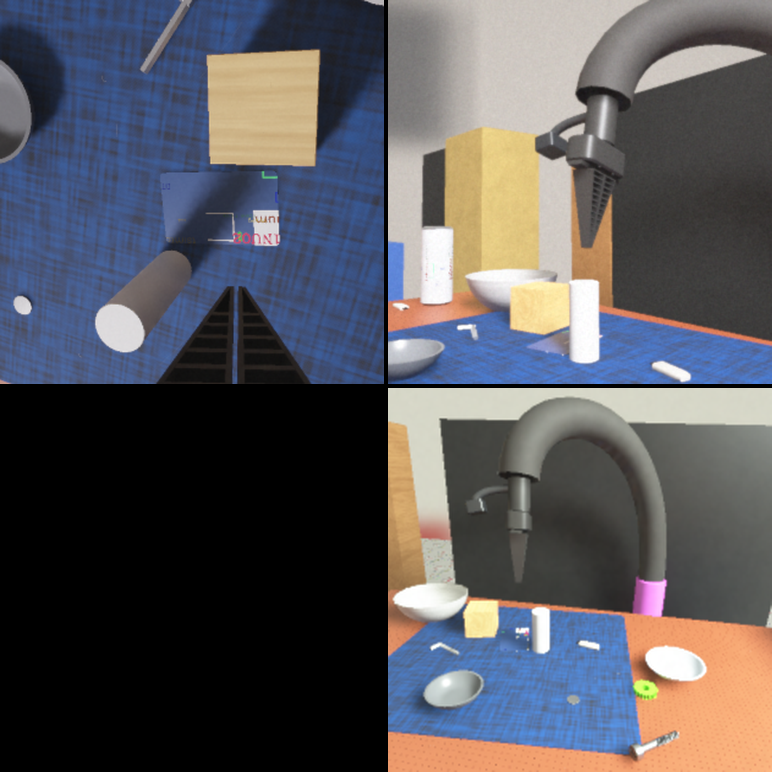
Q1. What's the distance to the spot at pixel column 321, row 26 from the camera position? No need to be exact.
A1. 20 centimeters

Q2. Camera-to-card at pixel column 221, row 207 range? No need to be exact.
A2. 25 centimeters

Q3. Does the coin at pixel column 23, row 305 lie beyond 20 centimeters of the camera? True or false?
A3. true

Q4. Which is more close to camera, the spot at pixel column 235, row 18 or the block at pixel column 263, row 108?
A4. the block at pixel column 263, row 108

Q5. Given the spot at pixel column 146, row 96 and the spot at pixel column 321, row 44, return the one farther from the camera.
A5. the spot at pixel column 146, row 96

